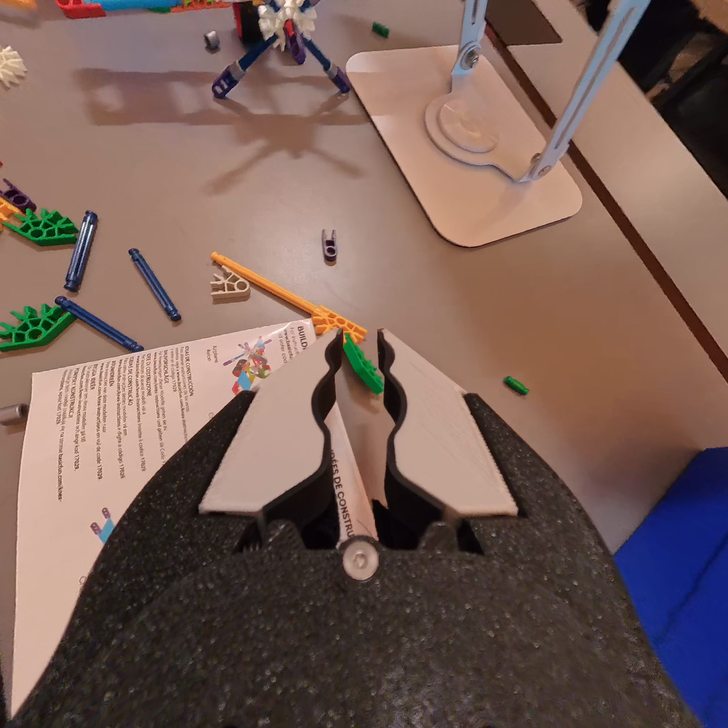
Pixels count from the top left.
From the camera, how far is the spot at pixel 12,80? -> 0.214 m
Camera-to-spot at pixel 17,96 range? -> 0.214 m
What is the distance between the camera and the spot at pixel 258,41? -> 0.268 m
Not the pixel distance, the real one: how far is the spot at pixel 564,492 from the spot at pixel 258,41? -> 0.395 m
